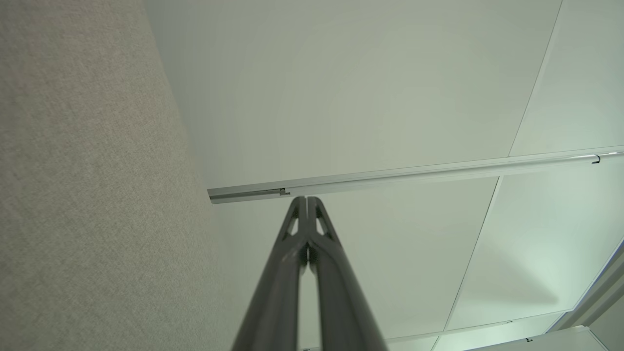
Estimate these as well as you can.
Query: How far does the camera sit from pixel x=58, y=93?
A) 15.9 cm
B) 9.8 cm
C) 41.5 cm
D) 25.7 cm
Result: A) 15.9 cm
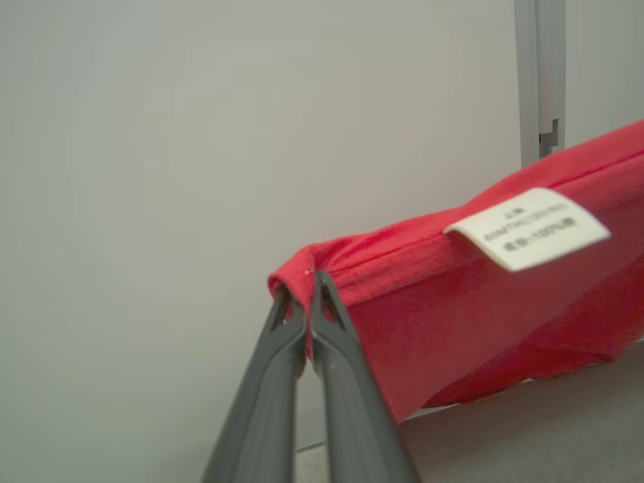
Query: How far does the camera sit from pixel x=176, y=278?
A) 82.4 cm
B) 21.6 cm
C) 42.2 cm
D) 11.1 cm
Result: C) 42.2 cm
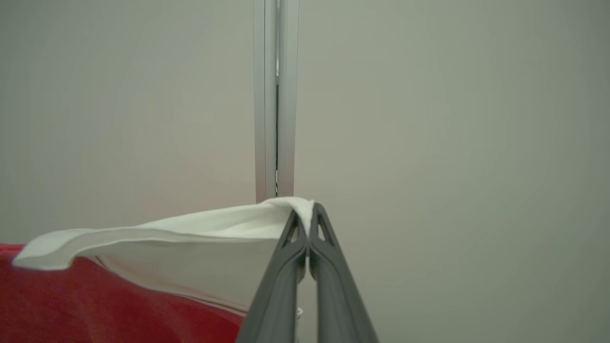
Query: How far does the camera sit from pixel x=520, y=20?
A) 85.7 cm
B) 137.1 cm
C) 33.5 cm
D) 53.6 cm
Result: C) 33.5 cm
